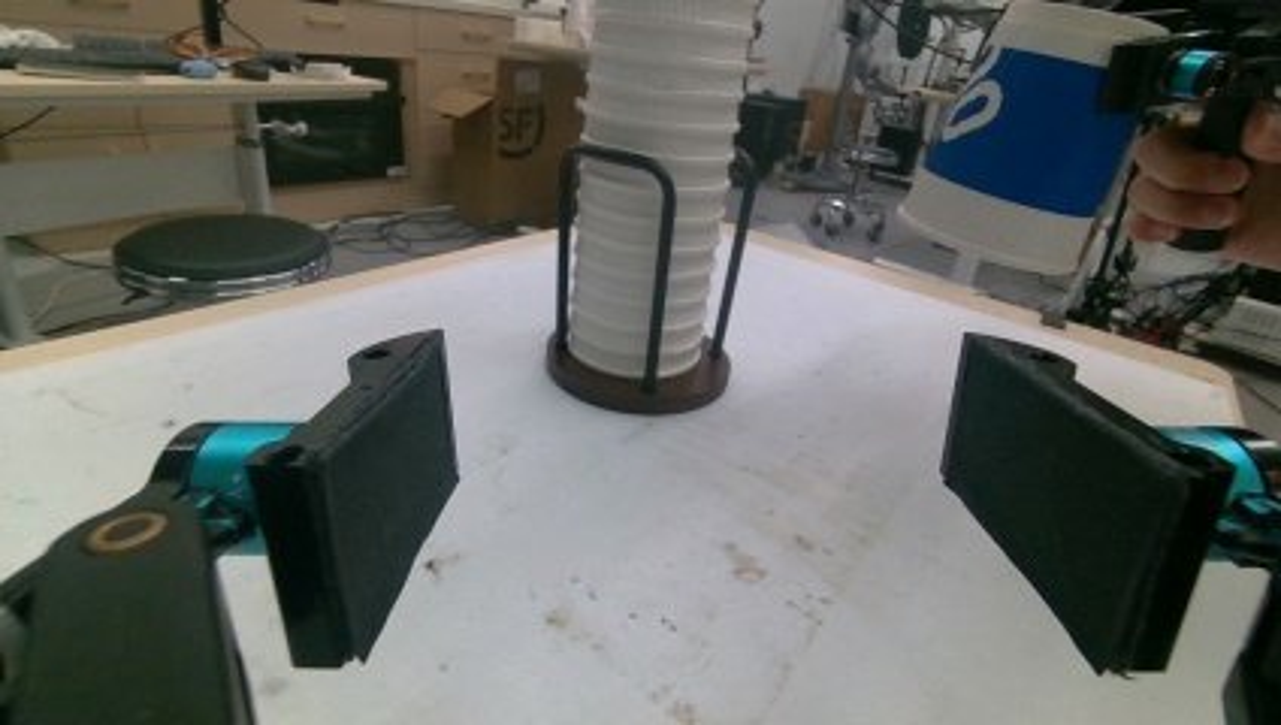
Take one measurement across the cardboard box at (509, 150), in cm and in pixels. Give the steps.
True size ≈ 60.6 cm
Endpoints: (509, 58), (509, 222)
Size in pixels = 222 - 58 = 164 px
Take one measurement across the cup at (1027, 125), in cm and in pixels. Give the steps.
True size ≈ 6.6 cm
Endpoints: (957, 95), (1118, 164)
Size in pixels = √((1118 - 957)² + (164 - 95)²) = 175 px
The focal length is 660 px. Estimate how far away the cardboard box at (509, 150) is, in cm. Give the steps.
Depth = focal length × true size / size in pixels = 660 × 60.6 / 164 = 243.9 cm
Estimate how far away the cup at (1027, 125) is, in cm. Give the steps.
Depth = focal length × true size / size in pixels = 660 × 6.6 / 175 = 24.9 cm
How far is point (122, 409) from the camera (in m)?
0.300
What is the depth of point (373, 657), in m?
0.201
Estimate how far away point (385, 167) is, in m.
2.671
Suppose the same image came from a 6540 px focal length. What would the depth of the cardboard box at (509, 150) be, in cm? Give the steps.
Depth = focal length × true size / size in pixels = 6540 × 60.6 / 164 = 2416.6 cm
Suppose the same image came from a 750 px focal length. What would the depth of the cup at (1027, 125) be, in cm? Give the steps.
Depth = focal length × true size / size in pixels = 750 × 6.6 / 175 = 28.3 cm
